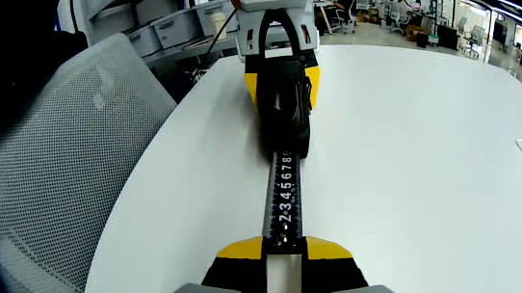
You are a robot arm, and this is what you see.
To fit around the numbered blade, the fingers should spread 0.023m.
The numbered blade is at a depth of 0.130m.
